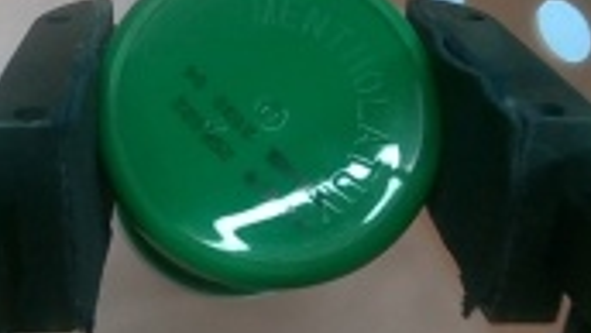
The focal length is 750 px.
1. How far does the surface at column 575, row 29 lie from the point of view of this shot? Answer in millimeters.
about 94 millimeters
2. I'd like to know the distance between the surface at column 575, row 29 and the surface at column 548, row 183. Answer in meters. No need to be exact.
about 0.03 meters
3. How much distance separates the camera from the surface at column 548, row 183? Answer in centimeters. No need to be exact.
about 8 centimeters
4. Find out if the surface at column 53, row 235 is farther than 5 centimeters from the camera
yes
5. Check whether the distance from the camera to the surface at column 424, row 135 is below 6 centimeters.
no
